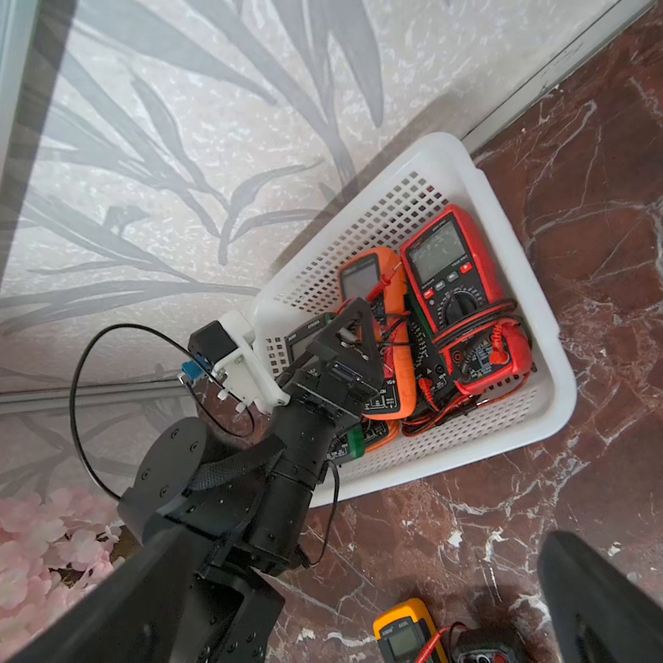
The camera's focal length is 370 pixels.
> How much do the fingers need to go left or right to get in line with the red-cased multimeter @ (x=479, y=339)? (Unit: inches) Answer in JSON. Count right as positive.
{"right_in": 4.2}
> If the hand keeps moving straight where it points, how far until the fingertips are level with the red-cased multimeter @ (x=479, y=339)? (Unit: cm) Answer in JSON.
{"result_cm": 24.9}
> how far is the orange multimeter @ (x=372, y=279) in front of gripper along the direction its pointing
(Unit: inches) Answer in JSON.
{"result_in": 12.9}
